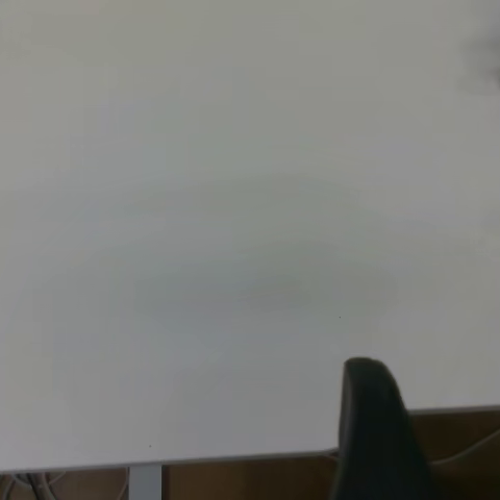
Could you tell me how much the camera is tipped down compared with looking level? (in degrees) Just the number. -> 64
